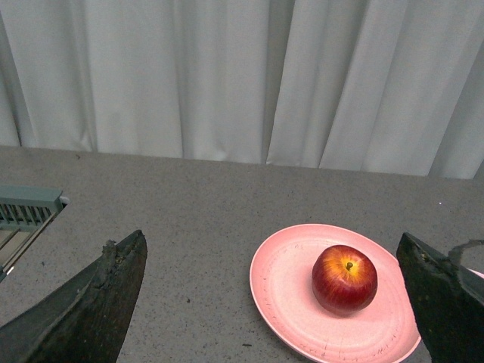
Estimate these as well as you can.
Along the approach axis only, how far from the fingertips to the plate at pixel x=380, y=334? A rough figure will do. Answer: About 149 mm along the axis.
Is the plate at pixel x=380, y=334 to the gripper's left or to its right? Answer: The plate at pixel x=380, y=334? right.
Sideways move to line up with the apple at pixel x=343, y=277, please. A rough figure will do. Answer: For the apple at pixel x=343, y=277: 112 mm right.
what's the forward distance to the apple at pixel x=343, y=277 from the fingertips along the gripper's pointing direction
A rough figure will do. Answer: Looks like 177 mm.
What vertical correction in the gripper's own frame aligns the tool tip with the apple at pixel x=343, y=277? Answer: Go 207 mm down.
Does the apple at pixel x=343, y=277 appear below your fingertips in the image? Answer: Yes.
